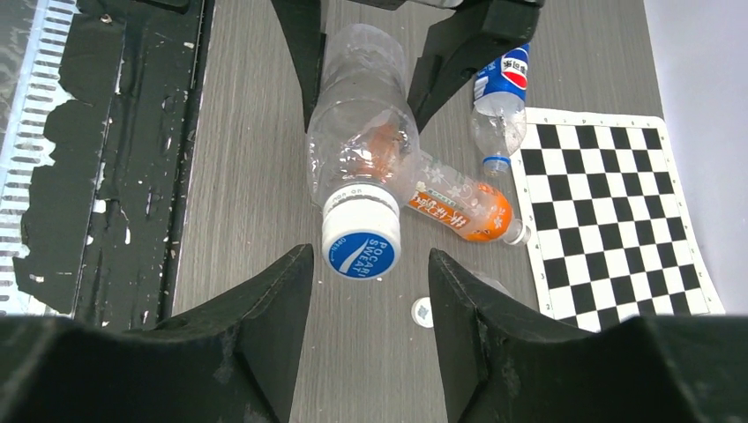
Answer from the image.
Q: In a horizontally flipped print of this photo, which half, left or right, should you tell a friend to check for the Pepsi bottle at column 498, row 97? Format: JSON
A: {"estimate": "left"}
Q: Pulled directly away from the camera, would the loose white cap at column 422, row 311 lead the way ahead of the blue-and-white cap at column 360, row 243? Format: JSON
A: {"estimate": "yes"}
Q: Would turning the camera right swing it away from or toward the Pepsi bottle at column 498, row 97? Format: JSON
A: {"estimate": "toward"}
